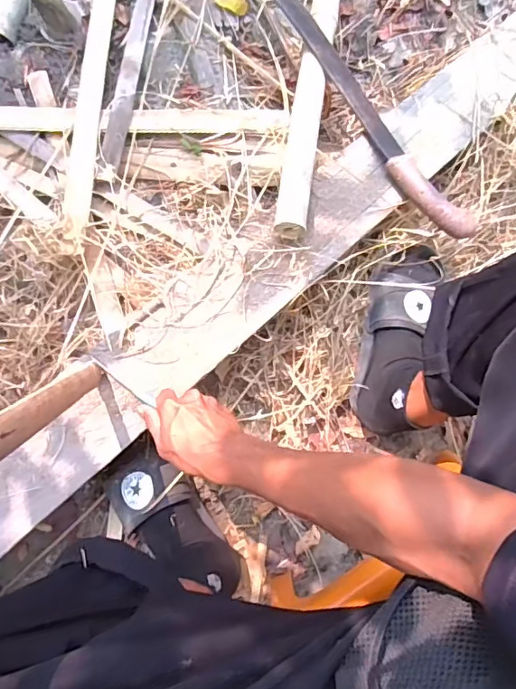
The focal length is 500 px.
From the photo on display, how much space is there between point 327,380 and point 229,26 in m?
0.57

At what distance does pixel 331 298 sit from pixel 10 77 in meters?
0.63

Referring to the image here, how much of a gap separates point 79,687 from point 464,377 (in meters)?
0.41

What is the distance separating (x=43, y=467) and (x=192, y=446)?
19.3 cm

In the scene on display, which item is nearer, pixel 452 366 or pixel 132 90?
pixel 452 366

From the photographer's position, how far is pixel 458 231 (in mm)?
608

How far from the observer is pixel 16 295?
71.9 cm

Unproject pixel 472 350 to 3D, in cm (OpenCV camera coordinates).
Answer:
(21.2, 0.5, 49.6)

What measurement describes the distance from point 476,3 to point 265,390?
697mm

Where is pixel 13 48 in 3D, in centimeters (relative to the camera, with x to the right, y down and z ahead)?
(-39.3, -47.5, 78.7)

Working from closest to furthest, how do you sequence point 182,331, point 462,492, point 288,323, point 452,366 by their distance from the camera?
point 462,492 < point 452,366 < point 182,331 < point 288,323

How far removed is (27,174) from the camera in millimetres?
729

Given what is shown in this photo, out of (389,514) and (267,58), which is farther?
(267,58)

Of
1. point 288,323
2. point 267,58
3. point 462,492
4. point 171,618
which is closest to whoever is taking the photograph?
point 462,492

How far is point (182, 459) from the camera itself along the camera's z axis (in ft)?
1.58

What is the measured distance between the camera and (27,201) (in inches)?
28.32

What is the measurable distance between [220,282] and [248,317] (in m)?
0.05

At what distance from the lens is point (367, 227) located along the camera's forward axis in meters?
0.62

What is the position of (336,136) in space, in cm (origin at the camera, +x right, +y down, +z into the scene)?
(11.7, -31.1, 73.0)

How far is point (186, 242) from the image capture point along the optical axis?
705 mm

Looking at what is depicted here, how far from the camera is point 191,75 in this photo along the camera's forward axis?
0.76 m

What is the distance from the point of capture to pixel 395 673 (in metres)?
0.32

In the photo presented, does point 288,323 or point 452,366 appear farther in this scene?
point 288,323
